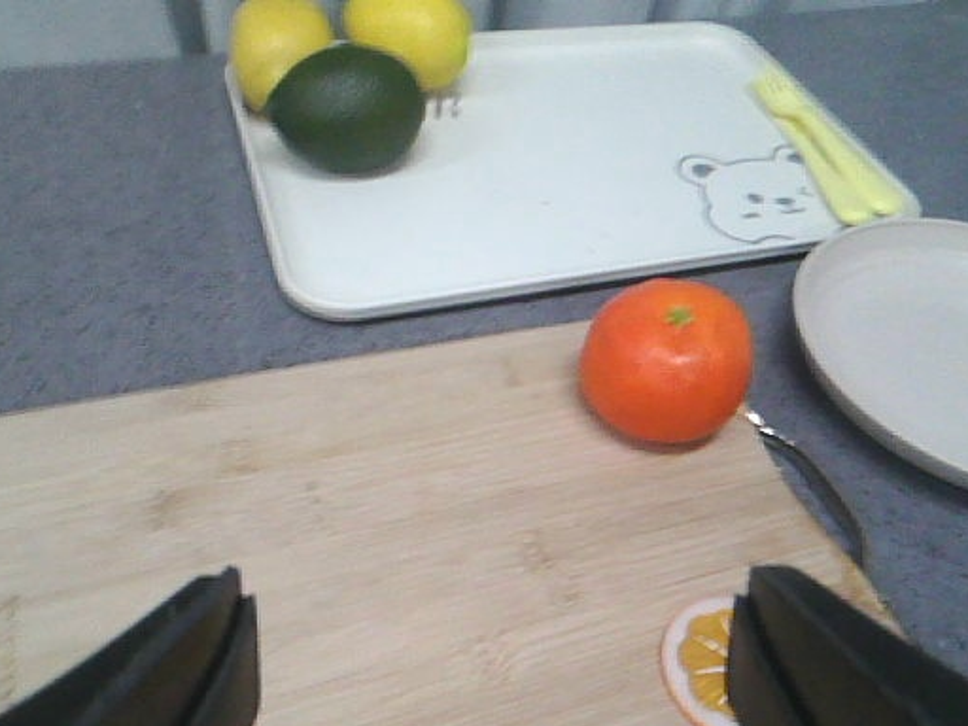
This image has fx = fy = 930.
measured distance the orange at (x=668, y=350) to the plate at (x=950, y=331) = 21.7 cm
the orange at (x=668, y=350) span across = 6.8 cm
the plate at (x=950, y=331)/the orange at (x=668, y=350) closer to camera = the orange
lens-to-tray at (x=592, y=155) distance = 57.6 cm
